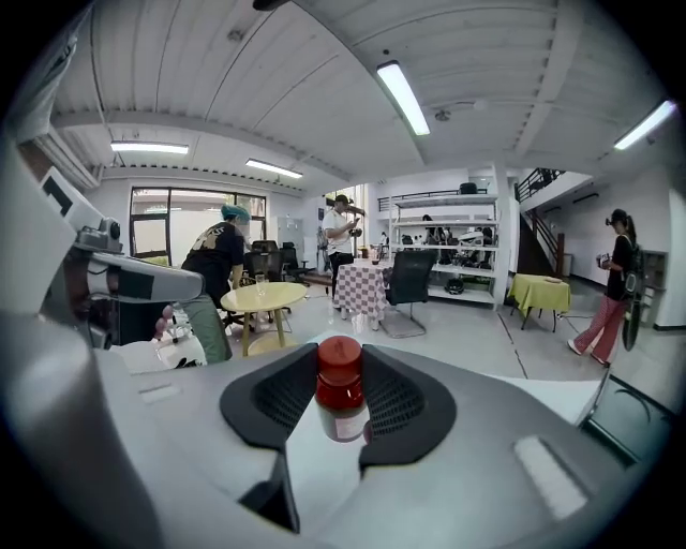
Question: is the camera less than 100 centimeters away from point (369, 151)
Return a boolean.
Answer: False

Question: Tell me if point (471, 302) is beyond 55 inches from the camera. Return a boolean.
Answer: True

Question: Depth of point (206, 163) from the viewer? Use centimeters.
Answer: 256.1 centimeters

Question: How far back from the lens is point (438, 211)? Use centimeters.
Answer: 650.4 centimeters

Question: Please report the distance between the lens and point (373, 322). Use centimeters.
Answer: 192.2 centimeters

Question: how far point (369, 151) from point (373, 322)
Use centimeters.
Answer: 315.0 centimeters

